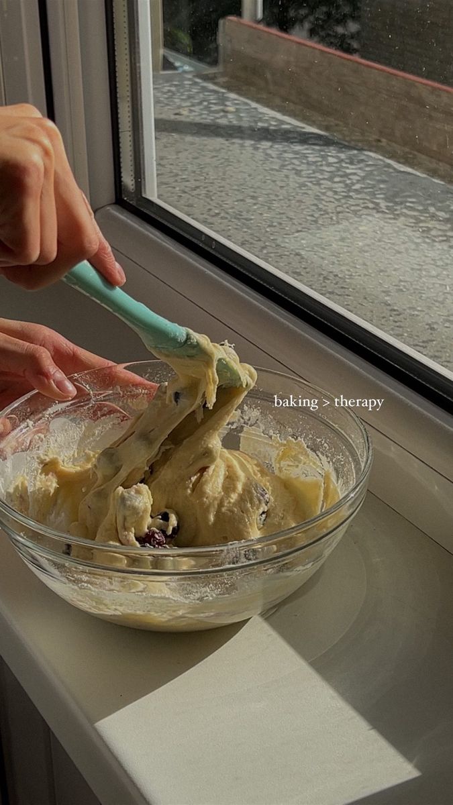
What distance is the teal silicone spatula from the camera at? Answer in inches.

34.4 inches

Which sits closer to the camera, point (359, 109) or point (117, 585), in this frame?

Point (117, 585)

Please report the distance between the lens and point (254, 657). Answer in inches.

34.7 inches

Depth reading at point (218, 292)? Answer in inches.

45.1 inches

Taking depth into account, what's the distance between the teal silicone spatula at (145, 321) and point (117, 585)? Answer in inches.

6.3 inches

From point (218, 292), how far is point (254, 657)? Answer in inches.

14.1 inches

